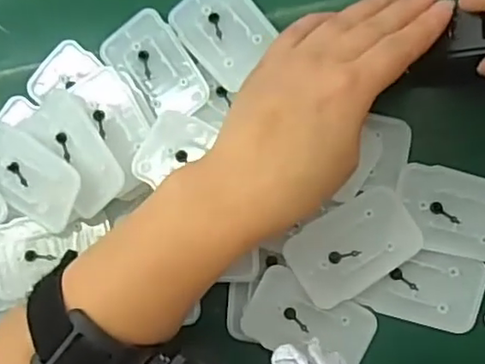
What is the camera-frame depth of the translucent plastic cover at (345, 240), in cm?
33.7
